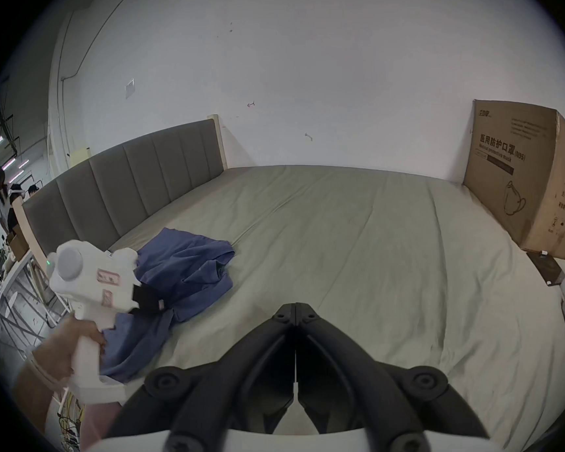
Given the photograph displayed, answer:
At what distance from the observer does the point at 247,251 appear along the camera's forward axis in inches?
16.68

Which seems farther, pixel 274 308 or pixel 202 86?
pixel 202 86

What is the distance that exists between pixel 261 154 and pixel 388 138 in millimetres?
736

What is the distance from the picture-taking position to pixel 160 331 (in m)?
0.25

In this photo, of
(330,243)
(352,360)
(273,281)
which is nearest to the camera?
(352,360)

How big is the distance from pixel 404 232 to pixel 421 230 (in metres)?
0.06

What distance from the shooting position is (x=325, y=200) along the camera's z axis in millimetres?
599

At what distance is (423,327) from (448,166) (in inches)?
38.00

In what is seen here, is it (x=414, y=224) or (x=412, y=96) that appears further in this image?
(x=412, y=96)

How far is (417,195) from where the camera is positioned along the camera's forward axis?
1.917 feet

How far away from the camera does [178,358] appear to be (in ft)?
0.70

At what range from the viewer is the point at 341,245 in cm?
40.1

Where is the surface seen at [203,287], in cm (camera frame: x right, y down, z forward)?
(-15.6, 11.8, 33.0)

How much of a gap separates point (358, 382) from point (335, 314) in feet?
0.81

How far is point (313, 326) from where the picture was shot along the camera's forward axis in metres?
0.08

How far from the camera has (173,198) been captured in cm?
82.8

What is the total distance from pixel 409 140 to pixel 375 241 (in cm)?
72.0

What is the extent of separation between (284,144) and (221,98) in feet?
1.71

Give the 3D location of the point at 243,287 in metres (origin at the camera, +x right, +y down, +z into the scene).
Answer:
(-0.074, 0.115, 0.334)

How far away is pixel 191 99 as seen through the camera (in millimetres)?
1018

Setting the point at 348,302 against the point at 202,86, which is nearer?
the point at 348,302

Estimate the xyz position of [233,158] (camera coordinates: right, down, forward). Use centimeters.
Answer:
(-33.5, -45.4, 117.0)

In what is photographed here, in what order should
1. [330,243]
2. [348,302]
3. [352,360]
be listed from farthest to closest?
[330,243]
[348,302]
[352,360]
